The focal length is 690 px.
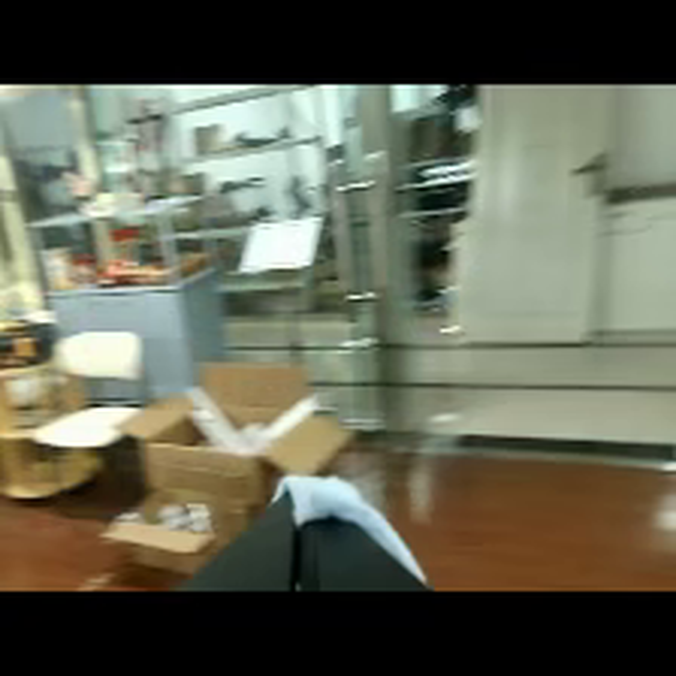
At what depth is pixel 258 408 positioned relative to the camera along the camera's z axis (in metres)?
1.996

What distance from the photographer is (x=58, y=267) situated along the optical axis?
2.275m
